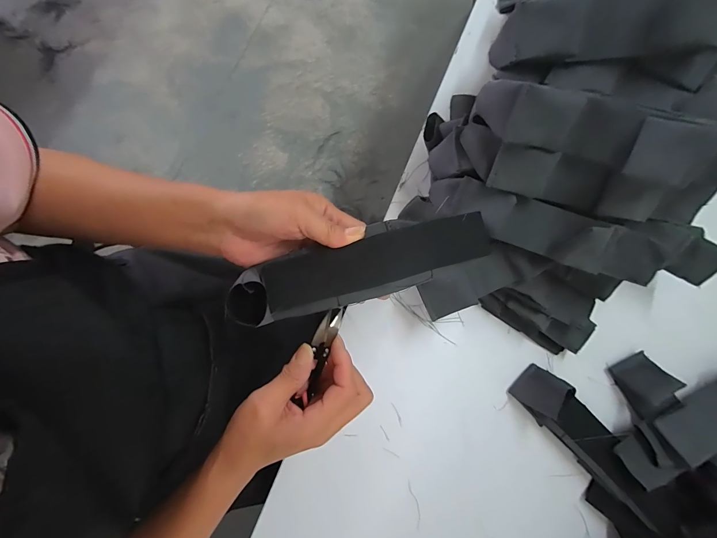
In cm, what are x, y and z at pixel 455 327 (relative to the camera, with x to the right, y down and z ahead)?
(11.6, 7.0, 39.4)

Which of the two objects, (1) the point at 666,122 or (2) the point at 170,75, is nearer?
(1) the point at 666,122

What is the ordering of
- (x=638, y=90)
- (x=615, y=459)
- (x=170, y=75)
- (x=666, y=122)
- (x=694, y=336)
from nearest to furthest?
(x=666, y=122), (x=638, y=90), (x=615, y=459), (x=694, y=336), (x=170, y=75)

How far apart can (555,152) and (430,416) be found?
0.294 m

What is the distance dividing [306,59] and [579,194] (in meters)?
1.482

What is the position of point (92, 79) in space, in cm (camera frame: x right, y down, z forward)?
(-120.5, -86.0, 149.7)

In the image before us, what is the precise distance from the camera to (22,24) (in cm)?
161.0

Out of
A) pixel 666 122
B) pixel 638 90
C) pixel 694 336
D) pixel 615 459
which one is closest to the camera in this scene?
pixel 666 122

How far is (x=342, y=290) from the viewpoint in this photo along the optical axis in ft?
0.810

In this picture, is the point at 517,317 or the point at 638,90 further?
the point at 517,317

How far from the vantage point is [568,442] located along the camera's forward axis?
354 millimetres

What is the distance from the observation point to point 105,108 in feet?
4.875

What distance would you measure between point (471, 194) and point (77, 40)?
87.84 inches

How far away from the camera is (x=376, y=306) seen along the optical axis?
1.313 ft

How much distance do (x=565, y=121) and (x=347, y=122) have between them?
1.183 meters

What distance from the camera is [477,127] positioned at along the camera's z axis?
0.305m

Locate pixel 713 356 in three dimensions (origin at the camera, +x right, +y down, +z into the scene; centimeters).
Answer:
(42.7, 10.5, 39.6)

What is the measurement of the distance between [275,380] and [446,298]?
190 mm

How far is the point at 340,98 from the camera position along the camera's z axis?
1357 millimetres

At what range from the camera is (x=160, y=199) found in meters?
0.246

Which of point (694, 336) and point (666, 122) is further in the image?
point (694, 336)

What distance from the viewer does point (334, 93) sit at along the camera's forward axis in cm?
136.0

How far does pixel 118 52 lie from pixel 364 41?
1.181 meters
